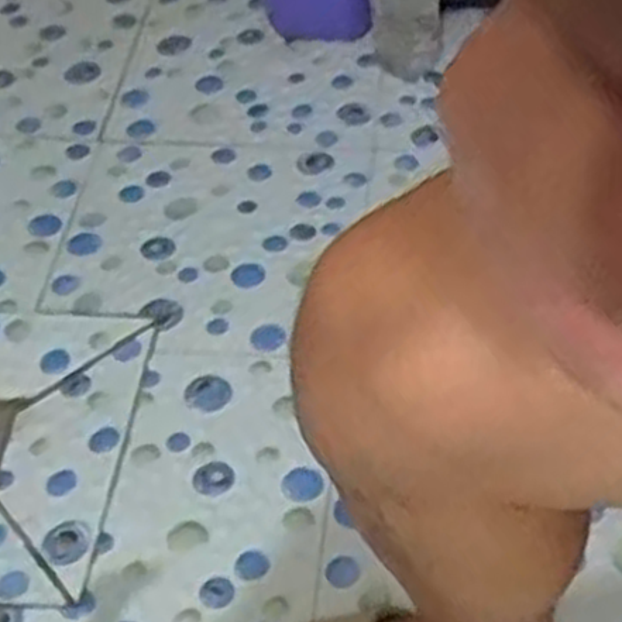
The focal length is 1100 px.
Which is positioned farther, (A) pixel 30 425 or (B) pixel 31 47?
(B) pixel 31 47

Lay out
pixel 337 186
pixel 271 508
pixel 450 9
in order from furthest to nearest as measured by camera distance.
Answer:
pixel 450 9 → pixel 337 186 → pixel 271 508

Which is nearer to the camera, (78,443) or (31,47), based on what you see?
(78,443)

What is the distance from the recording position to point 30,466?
3.154ft

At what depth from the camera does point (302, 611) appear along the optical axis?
0.833m

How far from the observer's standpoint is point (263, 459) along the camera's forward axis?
93.3cm

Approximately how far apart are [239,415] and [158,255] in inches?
8.45

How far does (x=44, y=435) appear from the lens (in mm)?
980

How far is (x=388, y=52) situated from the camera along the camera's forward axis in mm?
1255

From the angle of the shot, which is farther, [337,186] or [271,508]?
[337,186]

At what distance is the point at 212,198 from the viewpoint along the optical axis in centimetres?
116.0

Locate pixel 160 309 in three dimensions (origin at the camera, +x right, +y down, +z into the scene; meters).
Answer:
(-0.139, 0.000, 1.057)

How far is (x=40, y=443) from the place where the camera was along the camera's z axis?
3.197 feet

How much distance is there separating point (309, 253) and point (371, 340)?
0.736m

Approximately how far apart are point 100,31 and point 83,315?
434 millimetres

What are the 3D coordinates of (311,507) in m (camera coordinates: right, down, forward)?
(0.001, 0.159, 0.894)

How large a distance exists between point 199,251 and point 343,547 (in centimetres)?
36.8

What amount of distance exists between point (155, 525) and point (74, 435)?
12.6cm

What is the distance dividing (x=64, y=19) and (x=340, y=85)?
1.126 feet

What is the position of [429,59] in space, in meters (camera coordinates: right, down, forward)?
(0.136, -0.285, 1.260)

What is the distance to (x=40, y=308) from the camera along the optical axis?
1070 millimetres

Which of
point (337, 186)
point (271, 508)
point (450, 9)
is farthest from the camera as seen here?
point (450, 9)

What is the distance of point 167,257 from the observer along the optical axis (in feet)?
3.611
